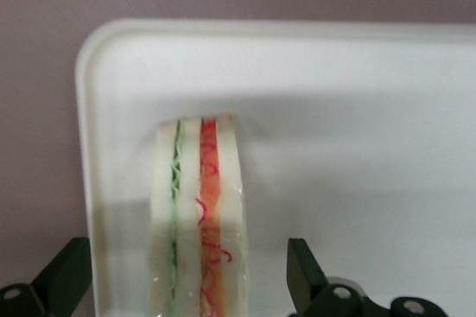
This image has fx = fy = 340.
1. Forward gap along the tool axis between gripper tips and the cream tray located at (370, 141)? Round it. Tell me briefly.
Approx. 7 centimeters.
2. Would the tool's pointing direction hit within 2.5 centimeters of the sandwich?
yes
3. In the left-right direction, how far is the cream tray from the fingers? Round it. Tell me briefly.
12 centimeters right, roughly.
4. The cream tray - up or down from the tool axis in the wrist image? Tell me briefly.
Up from the camera's view.
5. Depth reading at the sandwich? Round it. Tell me briefly.
The camera is 17 centimeters from the sandwich.
